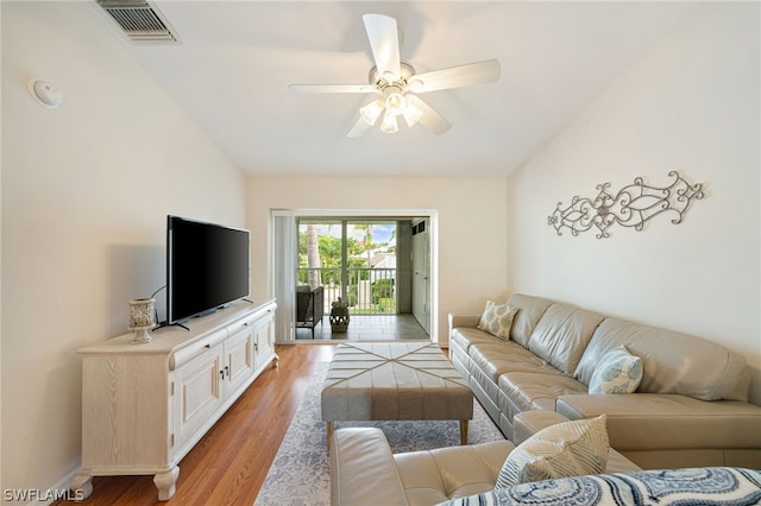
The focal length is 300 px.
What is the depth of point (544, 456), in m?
0.826
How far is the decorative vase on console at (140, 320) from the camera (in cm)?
171.7
